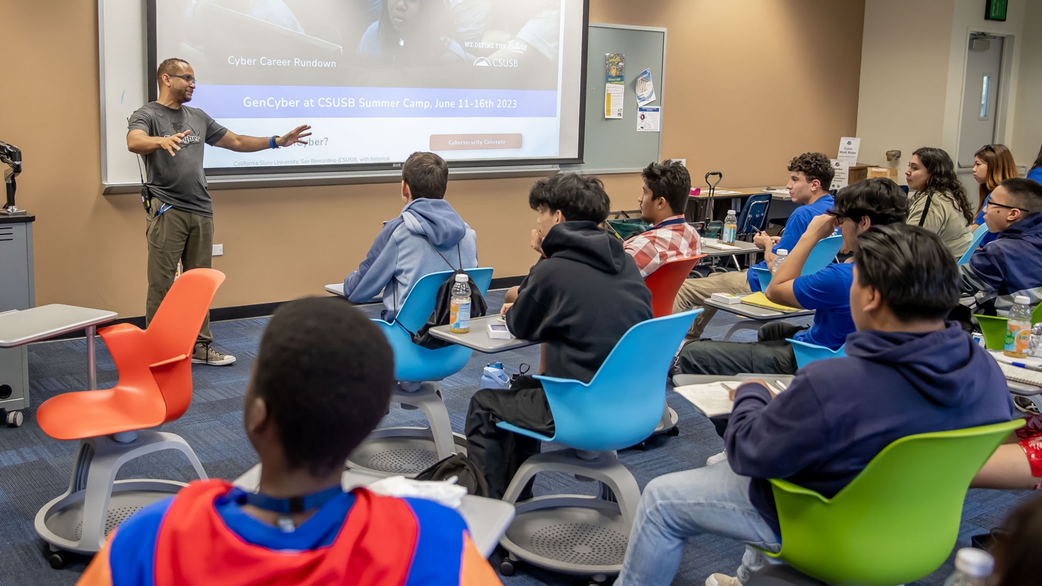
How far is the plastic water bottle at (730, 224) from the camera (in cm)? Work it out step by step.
Opposite edges: (733, 210), (727, 244)
Actual size: about 21.8 cm
Size in pixels = sqrt((733 - 727)^2 + (244 - 210)^2) = 35 px
Focal length: about 840 px
Distance from the camera = focal length * actual size / size in pixels = 840 * 21.8 / 35 = 523.2 cm
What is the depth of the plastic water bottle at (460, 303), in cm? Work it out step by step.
Opposite edges: (461, 273), (459, 333)
Actual size: about 20.3 cm
Size in pixels = sqrt((461 - 459)^2 + (333 - 273)^2) = 60 px
Distance from the camera = focal length * actual size / size in pixels = 840 * 20.3 / 60 = 284.2 cm
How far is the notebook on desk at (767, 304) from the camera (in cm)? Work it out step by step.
Opposite edges: (742, 297), (799, 310)
Actual size: about 27.2 cm
Size in pixels = sqrt((799 - 742)^2 + (310 - 297)^2) = 58 px
Distance from the camera = focal length * actual size / size in pixels = 840 * 27.2 / 58 = 393.9 cm
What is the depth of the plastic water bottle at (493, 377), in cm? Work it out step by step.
Opposite edges: (480, 378), (510, 378)
Actual size: about 14.1 cm
Size in pixels = 510 - 480 = 30 px
Distance from the camera = focal length * actual size / size in pixels = 840 * 14.1 / 30 = 394.8 cm
